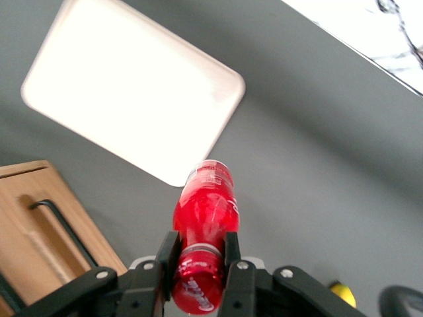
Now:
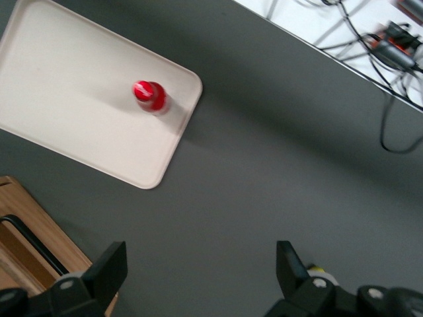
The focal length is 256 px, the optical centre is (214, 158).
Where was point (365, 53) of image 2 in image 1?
[419, 66]
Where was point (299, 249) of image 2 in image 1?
[324, 263]
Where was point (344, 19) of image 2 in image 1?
[400, 28]
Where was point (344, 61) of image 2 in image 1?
[395, 72]
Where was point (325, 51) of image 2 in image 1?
[375, 61]
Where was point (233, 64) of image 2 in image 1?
[277, 67]
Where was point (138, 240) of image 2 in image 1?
[163, 236]
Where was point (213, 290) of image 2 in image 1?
hidden
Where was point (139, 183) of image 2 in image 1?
[170, 179]
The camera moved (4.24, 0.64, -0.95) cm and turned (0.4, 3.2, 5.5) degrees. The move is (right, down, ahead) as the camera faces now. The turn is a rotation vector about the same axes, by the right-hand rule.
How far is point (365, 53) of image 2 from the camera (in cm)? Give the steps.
Match in image 1: (419, 66)
Lens distortion: small
With the camera's turn undone = (419, 66) rotated by (-0.4, -3.2, -5.5) degrees = (387, 54)
Shift in x = 387 - 365 = 22 px
Pixels from centre = 387 - 214 = 173 px
Depth = (focal length * move right - pixels from centre * move ahead) / shift = (256 * 4.24 - 173 * (-0.95)) / 22 = (1085.44 - (-164.35)) / 22 = 1249.79 / 22 = 56.8 cm
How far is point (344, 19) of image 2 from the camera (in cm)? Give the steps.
Match in image 1: (400, 28)
Lens distortion: small
With the camera's turn undone = (400, 28) rotated by (-0.4, -3.2, -5.5) degrees = (366, 19)
Shift in x = 366 - 344 = 22 px
Pixels from centre = 366 - 214 = 152 px
Depth = (focal length * move right - pixels from centre * move ahead) / shift = (256 * 4.24 - 152 * (-0.95)) / 22 = (1085.44 - (-144.4)) / 22 = 1229.84 / 22 = 55.9 cm
